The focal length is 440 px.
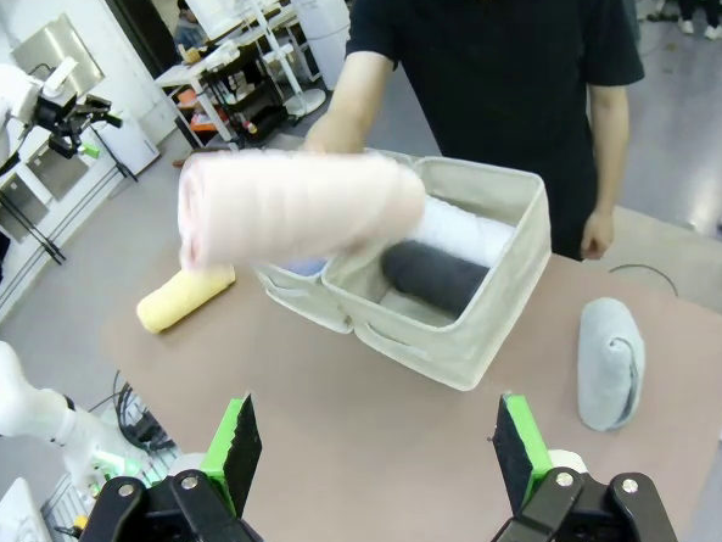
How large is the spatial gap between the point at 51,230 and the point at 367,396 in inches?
162.95

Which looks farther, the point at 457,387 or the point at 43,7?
the point at 43,7

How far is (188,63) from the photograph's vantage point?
292.7cm

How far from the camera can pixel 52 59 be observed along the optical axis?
2.966 meters

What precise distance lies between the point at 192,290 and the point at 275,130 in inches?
103.00

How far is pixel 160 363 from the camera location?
0.812 metres

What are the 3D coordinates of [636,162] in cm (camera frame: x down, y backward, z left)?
(-55.3, -187.1, -136.6)

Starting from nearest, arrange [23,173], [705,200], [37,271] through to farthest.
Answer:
[705,200] < [23,173] < [37,271]

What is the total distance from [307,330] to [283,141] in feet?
8.470

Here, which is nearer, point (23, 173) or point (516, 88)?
point (516, 88)

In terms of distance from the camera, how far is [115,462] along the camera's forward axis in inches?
32.09

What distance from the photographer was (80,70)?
320.0 cm

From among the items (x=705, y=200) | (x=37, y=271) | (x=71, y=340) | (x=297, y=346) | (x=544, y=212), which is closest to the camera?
(x=544, y=212)

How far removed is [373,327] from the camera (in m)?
0.591

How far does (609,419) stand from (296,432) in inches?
16.93

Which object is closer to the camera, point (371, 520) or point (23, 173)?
point (371, 520)

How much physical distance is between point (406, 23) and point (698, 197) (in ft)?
5.875

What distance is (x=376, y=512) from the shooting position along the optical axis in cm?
50.3

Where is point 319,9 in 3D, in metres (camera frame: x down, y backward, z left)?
(-1.827, -2.716, 0.291)

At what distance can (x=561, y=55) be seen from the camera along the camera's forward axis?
0.564 metres

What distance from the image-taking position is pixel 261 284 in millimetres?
845

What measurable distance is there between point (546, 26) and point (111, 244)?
340.6 cm

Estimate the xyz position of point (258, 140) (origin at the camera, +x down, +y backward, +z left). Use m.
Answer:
(-0.949, -3.077, 0.742)
